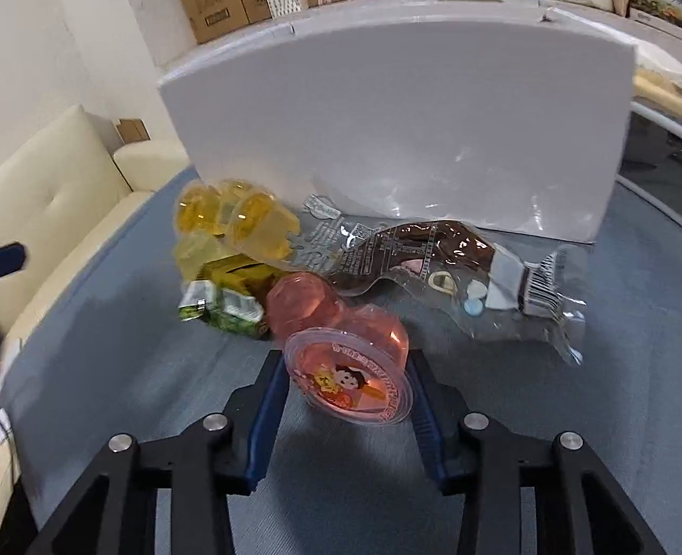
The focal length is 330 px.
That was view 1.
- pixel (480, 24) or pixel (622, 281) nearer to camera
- Pixel (480, 24)
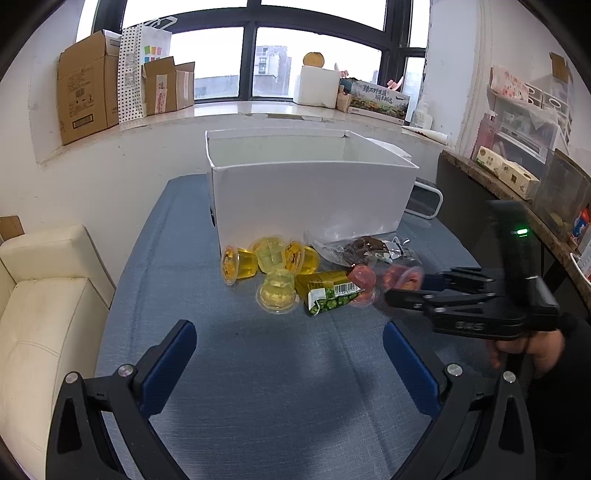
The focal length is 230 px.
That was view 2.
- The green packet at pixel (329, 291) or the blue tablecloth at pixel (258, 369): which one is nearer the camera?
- The blue tablecloth
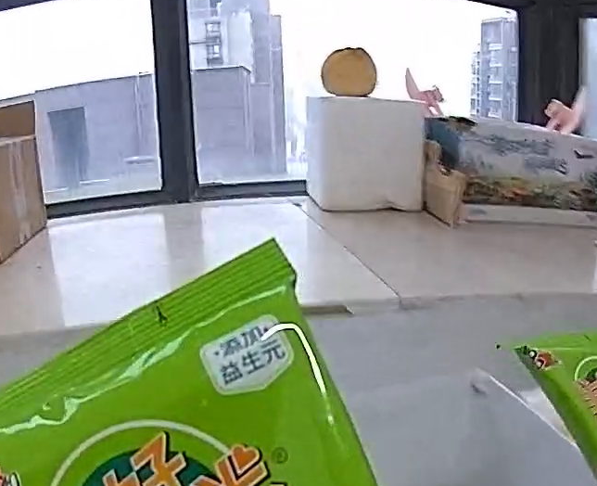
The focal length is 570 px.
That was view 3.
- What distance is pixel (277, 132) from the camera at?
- 105.5 cm
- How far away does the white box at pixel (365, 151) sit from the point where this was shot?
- 86.8 cm
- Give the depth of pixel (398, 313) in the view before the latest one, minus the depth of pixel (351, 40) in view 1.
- 11.2 cm
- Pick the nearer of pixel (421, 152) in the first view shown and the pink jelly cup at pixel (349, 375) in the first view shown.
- The pink jelly cup at pixel (349, 375) in the first view shown
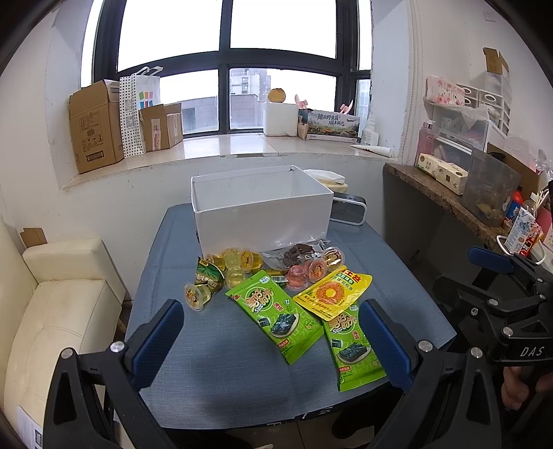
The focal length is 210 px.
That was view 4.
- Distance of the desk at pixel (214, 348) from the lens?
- 27.1 cm
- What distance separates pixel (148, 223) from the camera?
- 71.0 cm
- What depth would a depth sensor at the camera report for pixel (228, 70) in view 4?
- 88.2 cm
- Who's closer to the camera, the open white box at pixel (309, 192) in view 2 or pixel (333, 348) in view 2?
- Pixel (333, 348) in view 2
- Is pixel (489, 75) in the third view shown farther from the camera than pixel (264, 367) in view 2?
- Yes
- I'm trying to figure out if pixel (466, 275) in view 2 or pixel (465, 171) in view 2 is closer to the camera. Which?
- Pixel (466, 275) in view 2
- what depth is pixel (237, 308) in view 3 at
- 10.8 cm
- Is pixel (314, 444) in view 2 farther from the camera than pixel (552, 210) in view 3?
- No
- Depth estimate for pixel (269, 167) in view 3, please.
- 106.9 cm
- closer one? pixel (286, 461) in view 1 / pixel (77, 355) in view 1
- Pixel (286, 461) in view 1
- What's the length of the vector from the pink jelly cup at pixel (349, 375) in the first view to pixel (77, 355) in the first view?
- 22.1 cm
